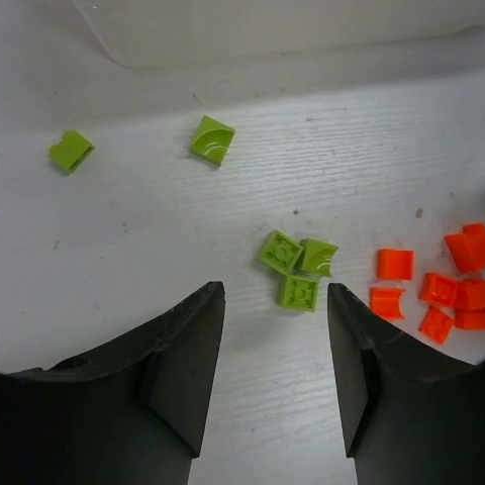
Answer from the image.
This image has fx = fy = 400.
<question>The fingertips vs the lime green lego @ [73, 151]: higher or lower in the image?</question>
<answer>lower</answer>
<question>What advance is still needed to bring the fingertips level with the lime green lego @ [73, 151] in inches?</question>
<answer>about 2.2 inches</answer>
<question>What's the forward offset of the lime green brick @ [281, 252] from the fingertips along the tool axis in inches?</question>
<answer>about 1.4 inches</answer>
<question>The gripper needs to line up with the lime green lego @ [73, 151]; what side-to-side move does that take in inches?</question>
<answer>3.5 inches left</answer>
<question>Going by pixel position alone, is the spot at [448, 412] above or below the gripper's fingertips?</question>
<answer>below</answer>
